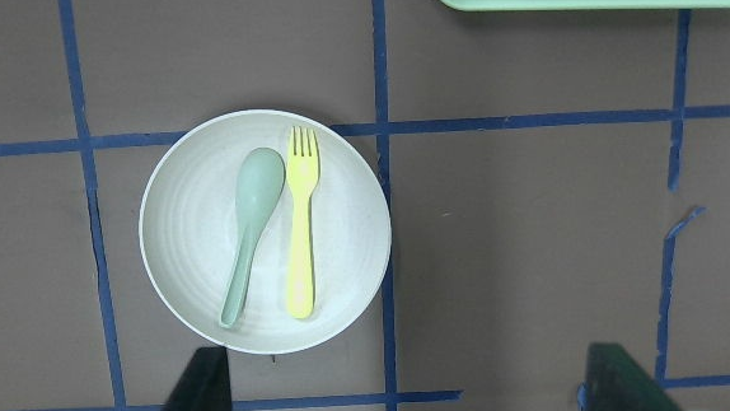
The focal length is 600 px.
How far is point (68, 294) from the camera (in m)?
0.504
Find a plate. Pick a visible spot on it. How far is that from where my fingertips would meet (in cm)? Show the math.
Where the fingertips would meet: at (406, 360), depth ≈ 15.9 cm
Plate: at (182, 242), depth ≈ 49.1 cm
Forward = object depth - fingertip depth = 49.1 - 15.9 = 33.2 cm
Right of the fingertips ≈ -16.1 cm
Down from the fingertips ≈ -1.6 cm
Total distance = √(forward² + right² + down²) = √(33.2² + (-16.1)² + (-1.6)²) = 36.9 cm
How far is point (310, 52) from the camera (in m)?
0.467
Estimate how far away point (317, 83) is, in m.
0.473
